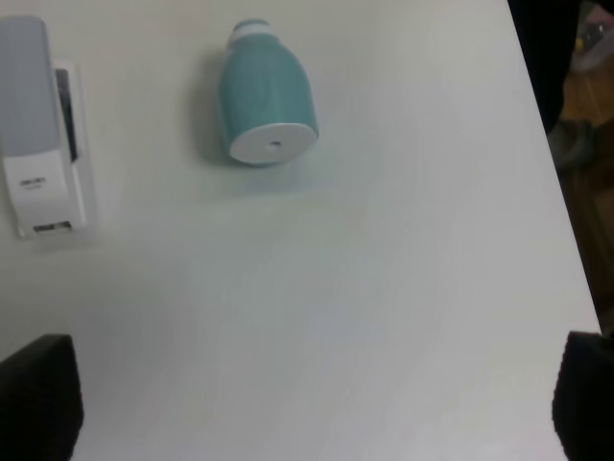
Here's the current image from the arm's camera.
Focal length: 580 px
How far is the stapler at (x=38, y=126) displaced sideways from the gripper fingers? Use cm. Roughly is fine. 17 cm left
What would it take, sideways and vertically, for the arm to point at the sharpener at (x=264, y=96)? Use cm. Roughly is fine. 3 cm left, then 2 cm up
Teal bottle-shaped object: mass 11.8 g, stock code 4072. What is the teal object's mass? The teal object's mass is 11.8 g.
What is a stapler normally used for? It is used to fasten sheets of paper together with staples.
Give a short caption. A teal bottle-shaped object and a grey and white stapler rest on a white table below a gripper.
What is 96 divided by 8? 96 divided by 8 is 12.
Along the direction of approach, how far does the sharpener at (x=264, y=96) lie ahead of the tips? Use cm. Roughly is fine. approximately 26 cm
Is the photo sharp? No, the photo looks somewhat soft and slightly blurry.
